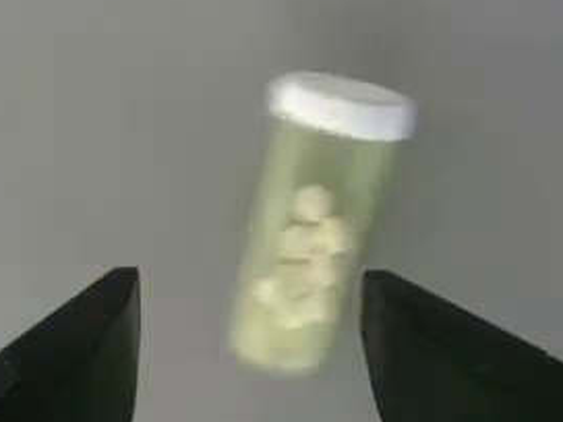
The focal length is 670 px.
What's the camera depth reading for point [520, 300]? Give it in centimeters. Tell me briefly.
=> Point [520, 300] lies at roughly 15.9 centimetres from the camera.
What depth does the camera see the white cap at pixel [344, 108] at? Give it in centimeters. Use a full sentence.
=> From the lens, the white cap at pixel [344, 108] is about 14.0 centimetres away.
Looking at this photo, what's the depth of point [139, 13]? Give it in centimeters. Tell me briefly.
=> The photo places point [139, 13] at a depth of 15.8 centimetres.
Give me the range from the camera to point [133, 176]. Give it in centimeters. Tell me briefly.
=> In camera coordinates, point [133, 176] has a depth of 17.0 centimetres.
